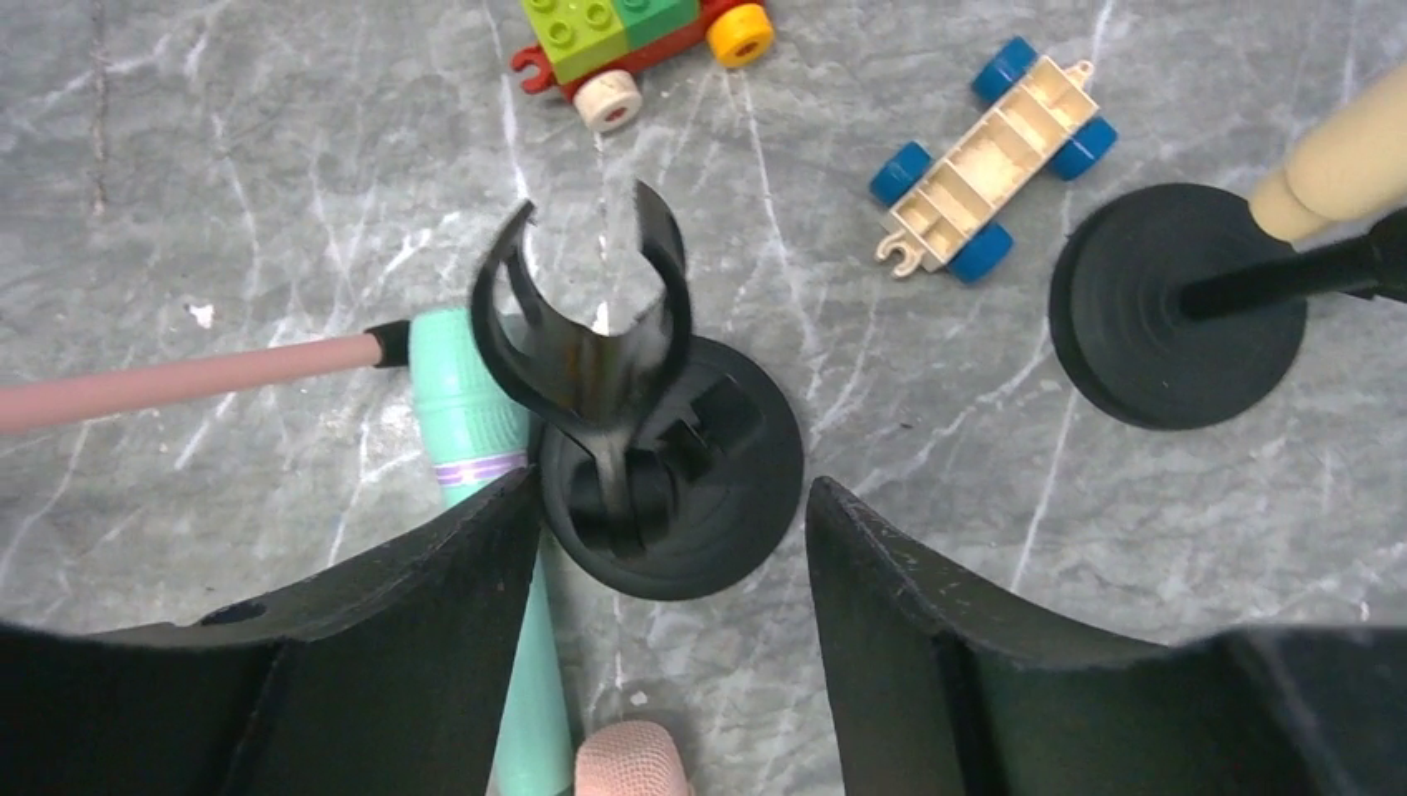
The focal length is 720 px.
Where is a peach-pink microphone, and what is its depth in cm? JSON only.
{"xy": [628, 755], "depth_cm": 27.7}
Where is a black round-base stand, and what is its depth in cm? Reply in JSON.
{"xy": [1175, 372], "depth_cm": 30.7}
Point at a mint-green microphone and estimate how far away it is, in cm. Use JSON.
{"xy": [472, 415], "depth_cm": 28.1}
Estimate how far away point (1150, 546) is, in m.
0.320
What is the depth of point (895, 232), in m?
0.304
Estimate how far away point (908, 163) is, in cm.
29.2
